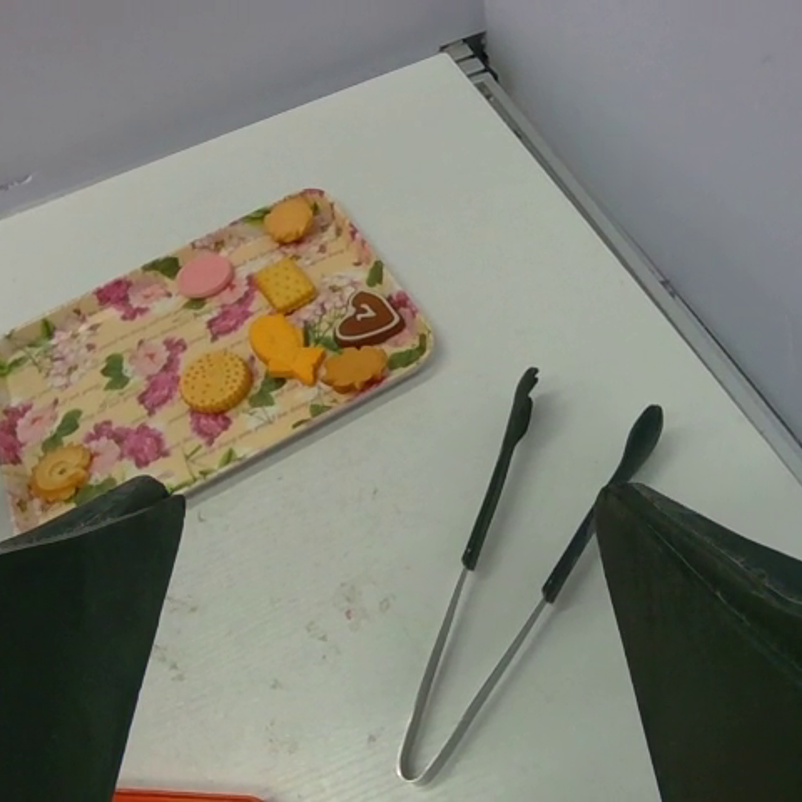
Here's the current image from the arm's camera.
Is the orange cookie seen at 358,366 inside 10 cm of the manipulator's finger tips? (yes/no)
no
